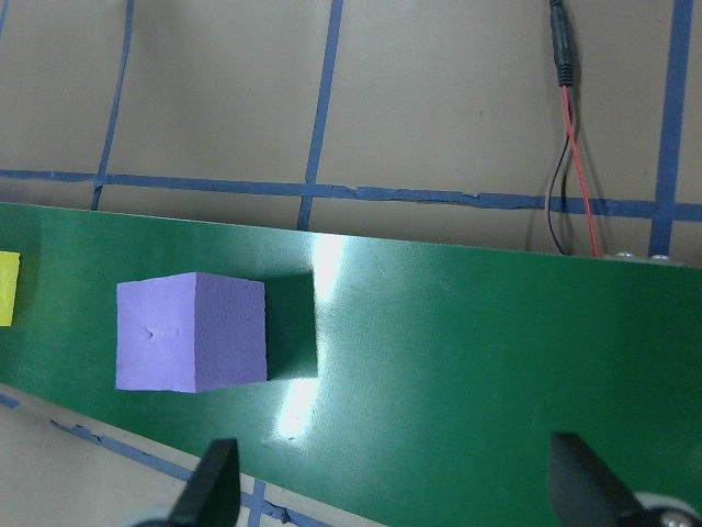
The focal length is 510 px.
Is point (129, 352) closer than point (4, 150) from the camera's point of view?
Yes

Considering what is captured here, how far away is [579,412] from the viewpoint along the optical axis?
0.226 metres

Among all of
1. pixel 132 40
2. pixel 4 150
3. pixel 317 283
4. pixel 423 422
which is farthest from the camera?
pixel 4 150

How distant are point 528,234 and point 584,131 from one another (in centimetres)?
7.0

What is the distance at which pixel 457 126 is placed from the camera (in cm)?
34.4

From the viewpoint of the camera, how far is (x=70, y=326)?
0.376 meters

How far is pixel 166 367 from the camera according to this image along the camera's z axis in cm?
27.6

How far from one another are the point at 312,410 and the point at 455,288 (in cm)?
10.5

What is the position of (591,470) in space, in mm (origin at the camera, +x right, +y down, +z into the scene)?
(57, 50, 123)

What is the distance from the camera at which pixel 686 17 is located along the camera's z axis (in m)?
0.292

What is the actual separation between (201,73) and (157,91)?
0.177 ft

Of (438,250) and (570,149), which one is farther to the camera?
(570,149)

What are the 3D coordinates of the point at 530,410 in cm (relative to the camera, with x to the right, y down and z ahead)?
(8.1, 6.8, 23.4)

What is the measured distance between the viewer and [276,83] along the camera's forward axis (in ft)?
1.371

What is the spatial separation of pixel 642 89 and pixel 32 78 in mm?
615

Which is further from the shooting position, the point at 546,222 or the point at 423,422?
the point at 546,222

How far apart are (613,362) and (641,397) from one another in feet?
0.058

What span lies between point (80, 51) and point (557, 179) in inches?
20.03

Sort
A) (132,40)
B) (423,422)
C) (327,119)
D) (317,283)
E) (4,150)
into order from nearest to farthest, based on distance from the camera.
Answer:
(423,422) → (317,283) → (327,119) → (132,40) → (4,150)

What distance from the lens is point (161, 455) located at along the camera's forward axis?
1.379 feet

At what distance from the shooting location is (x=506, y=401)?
239 millimetres

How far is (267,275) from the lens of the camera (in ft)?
1.005

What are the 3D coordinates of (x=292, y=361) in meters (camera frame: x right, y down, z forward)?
(-0.036, 0.057, 0.292)
